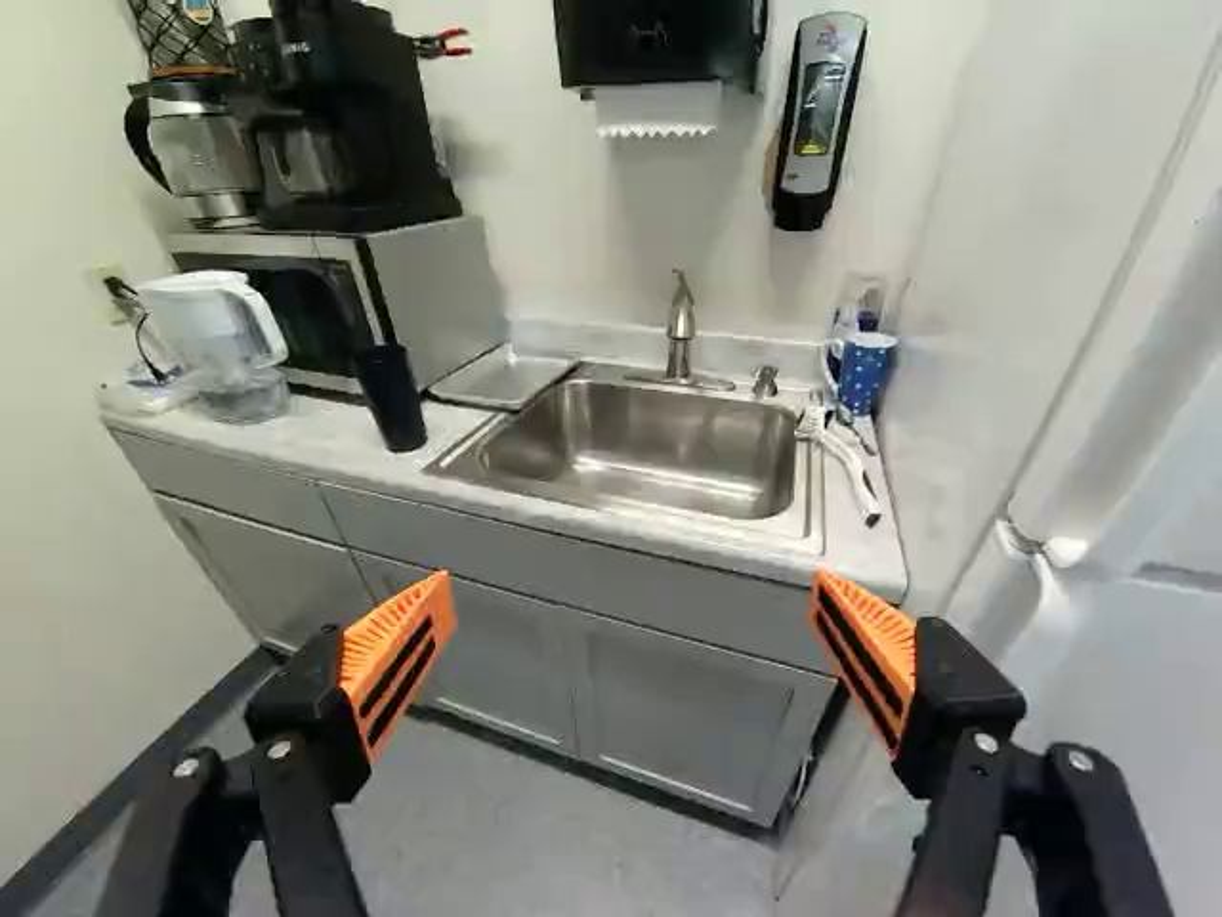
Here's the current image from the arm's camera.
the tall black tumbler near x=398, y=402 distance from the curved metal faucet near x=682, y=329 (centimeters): 57.8
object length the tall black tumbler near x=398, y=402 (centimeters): 18.7
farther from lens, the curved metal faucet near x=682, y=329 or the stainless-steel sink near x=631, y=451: stainless-steel sink
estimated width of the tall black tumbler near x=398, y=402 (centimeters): 7.9
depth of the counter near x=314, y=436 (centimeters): 87.1
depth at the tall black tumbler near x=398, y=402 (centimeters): 77.1
